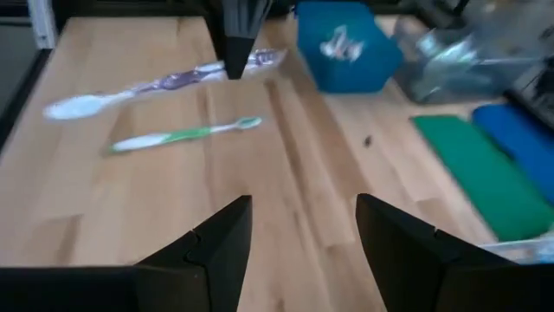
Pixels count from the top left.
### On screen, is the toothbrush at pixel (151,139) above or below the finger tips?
Above

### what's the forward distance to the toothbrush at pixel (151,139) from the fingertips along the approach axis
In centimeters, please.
23.1 cm

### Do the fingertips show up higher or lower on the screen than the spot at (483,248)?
Higher

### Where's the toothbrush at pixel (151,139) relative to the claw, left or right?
Left

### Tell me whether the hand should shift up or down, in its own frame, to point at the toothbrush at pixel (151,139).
Down

